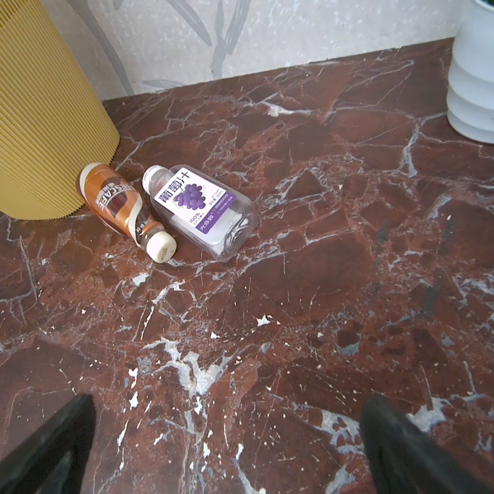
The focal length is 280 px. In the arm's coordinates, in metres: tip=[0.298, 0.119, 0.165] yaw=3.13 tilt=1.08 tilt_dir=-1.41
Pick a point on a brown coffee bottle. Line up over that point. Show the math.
Brown coffee bottle: at (117, 205)
Going straight down, the gripper lands at: (282, 429)
Error right in the picture ~ -0.158 m
Error up in the picture ~ 0.212 m
Picture right, in the arm's axes = (cos(yaw), sin(yaw)) = (cos(3.13), sin(3.13)) = (-1.000, 0.012)
Picture up, in the arm's axes = (-sin(yaw), cos(yaw)) = (-0.012, -1.000)
Move = error right * picture right + error up * picture up = -0.158 * (-1.000, 0.012) + 0.212 * (-0.012, -1.000) = (0.155, -0.214) m
Goal = tip + move = (0.298, 0.119) + (0.155, -0.214) = (0.453, -0.095) m
Length of the move = sqrt(0.155**2 + (-0.214)**2) = 0.264 m
Lined up already (within 0.02 m)? 0.264 >= 0.02, so no
